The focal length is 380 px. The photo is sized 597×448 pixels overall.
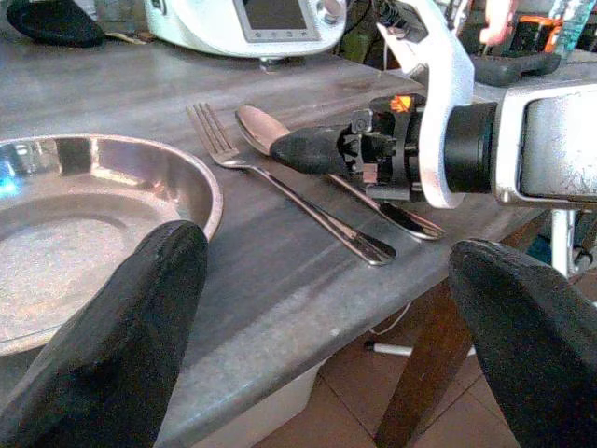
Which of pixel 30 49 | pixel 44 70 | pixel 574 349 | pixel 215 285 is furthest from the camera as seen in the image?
pixel 30 49

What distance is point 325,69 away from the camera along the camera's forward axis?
21.16 inches

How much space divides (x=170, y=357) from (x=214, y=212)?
0.374 ft

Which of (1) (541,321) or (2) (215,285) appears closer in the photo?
(1) (541,321)

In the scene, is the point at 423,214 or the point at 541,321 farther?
the point at 423,214

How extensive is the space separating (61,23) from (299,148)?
471 millimetres

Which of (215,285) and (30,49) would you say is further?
(30,49)

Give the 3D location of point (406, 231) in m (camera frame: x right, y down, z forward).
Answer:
(0.061, 0.005, 0.224)

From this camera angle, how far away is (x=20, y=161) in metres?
0.204

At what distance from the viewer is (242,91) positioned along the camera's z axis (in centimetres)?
42.4

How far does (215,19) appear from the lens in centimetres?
46.8

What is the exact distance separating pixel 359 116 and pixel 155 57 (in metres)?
0.419

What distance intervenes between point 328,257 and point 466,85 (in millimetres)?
108

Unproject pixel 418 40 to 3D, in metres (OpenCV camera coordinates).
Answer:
(0.058, -0.091, 0.187)

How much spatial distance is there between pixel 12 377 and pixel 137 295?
100 mm

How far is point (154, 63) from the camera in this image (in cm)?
48.7

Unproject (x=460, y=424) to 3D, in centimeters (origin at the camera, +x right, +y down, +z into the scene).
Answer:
(36.3, 46.0, 86.5)

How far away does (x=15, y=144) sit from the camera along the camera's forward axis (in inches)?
8.00

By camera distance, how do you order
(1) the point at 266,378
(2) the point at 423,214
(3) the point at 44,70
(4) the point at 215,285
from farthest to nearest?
(3) the point at 44,70, (2) the point at 423,214, (4) the point at 215,285, (1) the point at 266,378

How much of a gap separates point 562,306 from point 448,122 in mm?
117

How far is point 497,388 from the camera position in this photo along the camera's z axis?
80 mm

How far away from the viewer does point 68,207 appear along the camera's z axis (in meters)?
0.204

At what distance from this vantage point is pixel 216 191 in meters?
0.199
